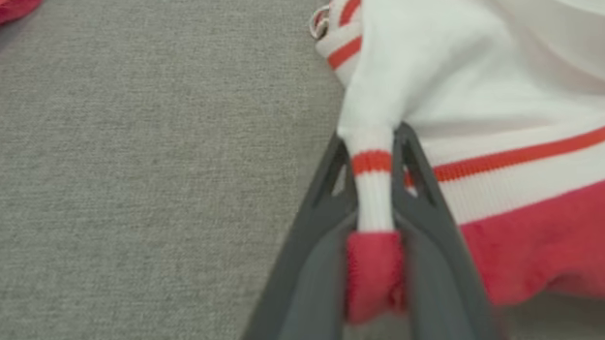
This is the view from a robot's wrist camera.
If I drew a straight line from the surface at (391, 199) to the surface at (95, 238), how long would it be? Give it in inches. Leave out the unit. 4.6
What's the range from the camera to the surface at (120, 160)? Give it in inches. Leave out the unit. 7.3
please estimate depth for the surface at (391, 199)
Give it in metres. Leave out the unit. 0.082
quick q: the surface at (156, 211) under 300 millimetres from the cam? yep
